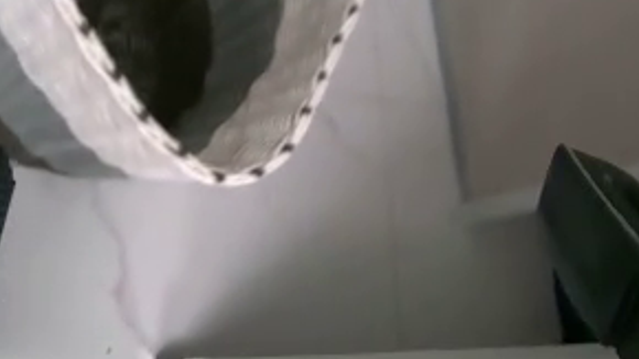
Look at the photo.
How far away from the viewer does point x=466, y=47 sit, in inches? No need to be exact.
about 50 in

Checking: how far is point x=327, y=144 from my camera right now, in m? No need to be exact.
about 1.11 m

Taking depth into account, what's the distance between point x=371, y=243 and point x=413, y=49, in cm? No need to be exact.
about 35 cm

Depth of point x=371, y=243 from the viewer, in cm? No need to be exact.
about 113 cm

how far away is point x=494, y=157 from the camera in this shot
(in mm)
about 1235 mm

